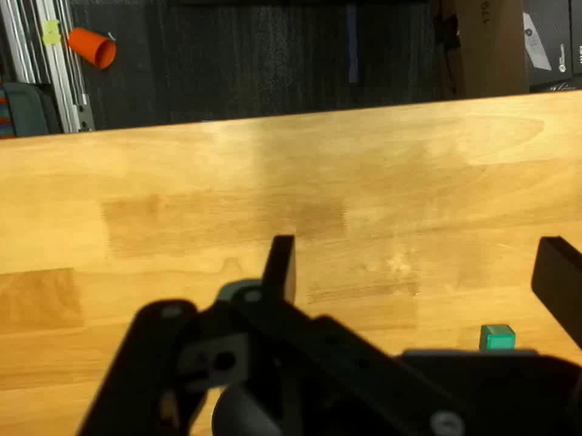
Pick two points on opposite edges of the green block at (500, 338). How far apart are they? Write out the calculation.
Physical span ≈ 4.3 cm
Edges: (479, 338), (516, 338)
Apparent span = 516 − 479 = 37 px
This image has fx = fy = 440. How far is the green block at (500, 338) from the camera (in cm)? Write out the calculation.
Depth = focal length × physical span ÷ apparent span = 440 × 4.3 ÷ 37 = 51.1 cm
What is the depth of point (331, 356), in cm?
8.6
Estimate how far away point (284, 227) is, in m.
0.50
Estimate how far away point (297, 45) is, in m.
1.42
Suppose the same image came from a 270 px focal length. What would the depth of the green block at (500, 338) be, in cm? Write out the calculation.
Depth = focal length × physical span ÷ apparent span = 270 × 4.3 ÷ 37 = 31.4 cm
